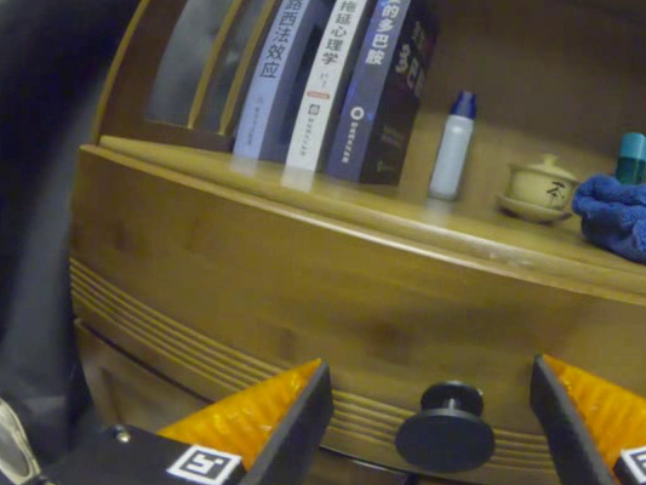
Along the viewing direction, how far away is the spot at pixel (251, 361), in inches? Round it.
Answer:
8
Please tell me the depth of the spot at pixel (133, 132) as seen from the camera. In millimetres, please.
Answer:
271
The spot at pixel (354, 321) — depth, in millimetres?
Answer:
172
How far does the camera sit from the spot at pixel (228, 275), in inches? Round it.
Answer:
8
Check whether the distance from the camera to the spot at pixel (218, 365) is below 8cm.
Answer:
Nope
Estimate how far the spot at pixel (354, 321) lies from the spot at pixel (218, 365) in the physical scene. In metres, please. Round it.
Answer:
0.09
